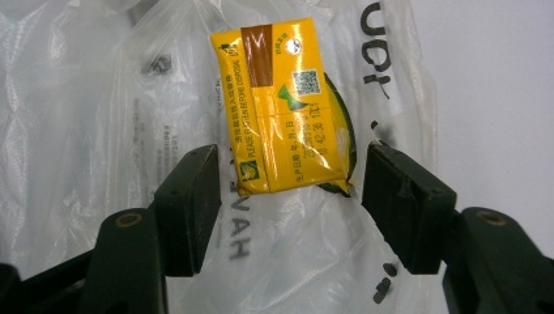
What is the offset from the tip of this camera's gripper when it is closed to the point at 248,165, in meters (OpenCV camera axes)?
(-0.019, -0.003, -0.011)

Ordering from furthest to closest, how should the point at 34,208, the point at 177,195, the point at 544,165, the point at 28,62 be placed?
the point at 544,165
the point at 34,208
the point at 28,62
the point at 177,195

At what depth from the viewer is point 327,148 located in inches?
4.07

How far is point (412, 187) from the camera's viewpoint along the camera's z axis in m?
0.076

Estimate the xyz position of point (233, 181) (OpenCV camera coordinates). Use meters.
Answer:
(-0.031, 0.017, 0.202)

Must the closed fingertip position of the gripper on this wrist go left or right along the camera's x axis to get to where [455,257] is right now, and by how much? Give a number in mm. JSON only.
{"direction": "right", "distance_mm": 34}

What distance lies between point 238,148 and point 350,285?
0.152 meters

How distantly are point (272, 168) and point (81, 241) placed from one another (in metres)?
0.149

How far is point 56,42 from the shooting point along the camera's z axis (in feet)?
0.476

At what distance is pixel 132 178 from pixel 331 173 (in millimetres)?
145

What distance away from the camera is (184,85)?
0.206 metres

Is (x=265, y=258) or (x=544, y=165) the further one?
(x=544, y=165)

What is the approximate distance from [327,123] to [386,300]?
0.142 metres

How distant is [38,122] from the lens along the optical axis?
0.458 feet

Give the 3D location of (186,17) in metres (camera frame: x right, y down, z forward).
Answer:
(-0.064, -0.098, 0.200)

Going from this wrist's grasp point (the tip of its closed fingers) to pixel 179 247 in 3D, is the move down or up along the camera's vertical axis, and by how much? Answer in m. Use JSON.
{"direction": "down", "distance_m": 0.017}

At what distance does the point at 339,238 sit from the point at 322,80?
5.28 inches

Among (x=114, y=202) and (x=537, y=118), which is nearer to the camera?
(x=114, y=202)

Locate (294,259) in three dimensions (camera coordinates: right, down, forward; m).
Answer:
(0.013, 0.072, 0.199)

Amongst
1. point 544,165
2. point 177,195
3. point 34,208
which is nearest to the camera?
point 177,195

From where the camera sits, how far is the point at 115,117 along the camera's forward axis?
192 millimetres

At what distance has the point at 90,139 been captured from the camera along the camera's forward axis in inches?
7.30

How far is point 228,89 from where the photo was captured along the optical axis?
0.338 ft

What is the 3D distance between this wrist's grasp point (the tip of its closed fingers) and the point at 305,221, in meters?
0.101

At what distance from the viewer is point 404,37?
0.164 meters

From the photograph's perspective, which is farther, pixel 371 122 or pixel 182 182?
pixel 371 122

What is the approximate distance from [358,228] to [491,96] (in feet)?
0.521
